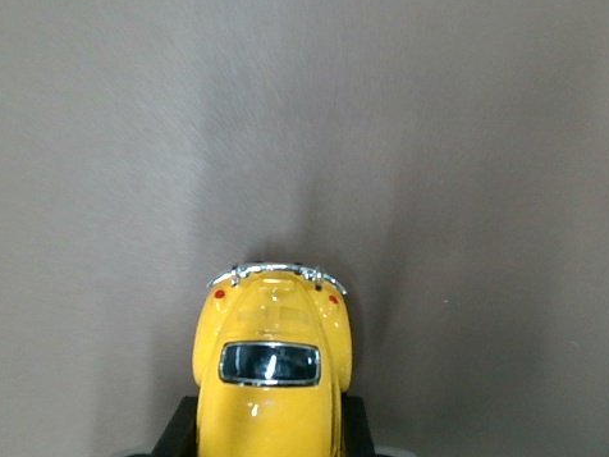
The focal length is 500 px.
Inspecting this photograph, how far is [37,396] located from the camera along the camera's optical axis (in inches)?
6.72

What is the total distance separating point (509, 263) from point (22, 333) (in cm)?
17.0

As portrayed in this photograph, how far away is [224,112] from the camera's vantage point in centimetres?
16.4

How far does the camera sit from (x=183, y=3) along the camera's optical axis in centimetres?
16.0

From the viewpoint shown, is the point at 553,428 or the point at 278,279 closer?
the point at 278,279

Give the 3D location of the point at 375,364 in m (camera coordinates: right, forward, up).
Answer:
(0.025, 0.173, -0.048)

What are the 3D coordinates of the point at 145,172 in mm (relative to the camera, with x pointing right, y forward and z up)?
(-53, 165, 19)

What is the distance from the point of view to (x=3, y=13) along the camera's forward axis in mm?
159

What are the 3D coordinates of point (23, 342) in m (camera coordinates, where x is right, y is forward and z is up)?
(-0.097, 0.169, -0.039)

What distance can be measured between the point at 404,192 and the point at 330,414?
0.251 ft

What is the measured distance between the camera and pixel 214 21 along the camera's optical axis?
0.528 ft

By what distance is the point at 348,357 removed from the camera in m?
0.147

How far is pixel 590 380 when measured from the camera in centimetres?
17.6

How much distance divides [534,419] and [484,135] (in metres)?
0.103

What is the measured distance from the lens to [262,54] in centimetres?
16.2

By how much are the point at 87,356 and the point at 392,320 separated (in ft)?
0.349

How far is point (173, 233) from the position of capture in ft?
0.547

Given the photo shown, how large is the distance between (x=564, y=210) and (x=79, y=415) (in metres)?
0.183
